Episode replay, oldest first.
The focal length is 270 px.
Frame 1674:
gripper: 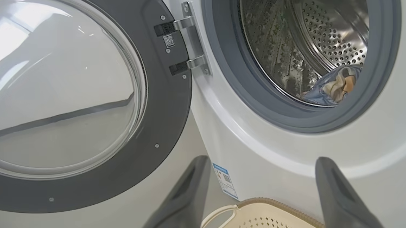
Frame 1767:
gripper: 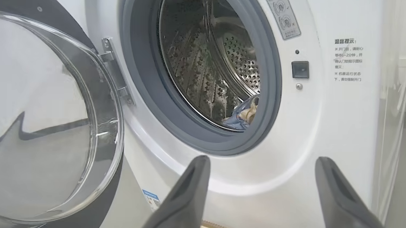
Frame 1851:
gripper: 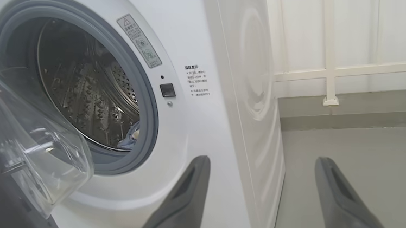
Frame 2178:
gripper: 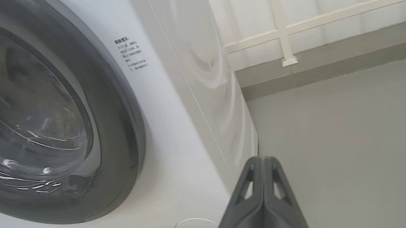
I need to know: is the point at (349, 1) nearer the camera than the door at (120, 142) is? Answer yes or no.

No

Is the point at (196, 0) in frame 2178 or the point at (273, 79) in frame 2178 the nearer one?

point at (196, 0) in frame 2178

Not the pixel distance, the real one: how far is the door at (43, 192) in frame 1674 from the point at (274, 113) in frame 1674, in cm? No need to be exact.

42

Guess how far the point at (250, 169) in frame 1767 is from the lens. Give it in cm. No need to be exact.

46

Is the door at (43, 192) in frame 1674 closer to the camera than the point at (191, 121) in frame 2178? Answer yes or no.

No

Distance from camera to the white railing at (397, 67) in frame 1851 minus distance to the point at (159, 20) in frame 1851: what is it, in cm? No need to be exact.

55

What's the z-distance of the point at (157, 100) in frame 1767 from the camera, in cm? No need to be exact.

56

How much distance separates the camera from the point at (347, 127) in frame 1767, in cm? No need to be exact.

29

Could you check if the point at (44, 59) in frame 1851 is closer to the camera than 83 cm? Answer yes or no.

Yes

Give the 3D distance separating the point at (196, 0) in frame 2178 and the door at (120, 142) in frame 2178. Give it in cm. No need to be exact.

35

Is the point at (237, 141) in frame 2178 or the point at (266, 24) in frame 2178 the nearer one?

point at (237, 141) in frame 2178

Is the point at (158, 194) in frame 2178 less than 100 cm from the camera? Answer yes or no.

Yes

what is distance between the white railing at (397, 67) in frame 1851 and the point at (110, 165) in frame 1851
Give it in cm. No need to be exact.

104

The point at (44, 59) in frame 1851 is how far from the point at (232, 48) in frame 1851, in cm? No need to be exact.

42

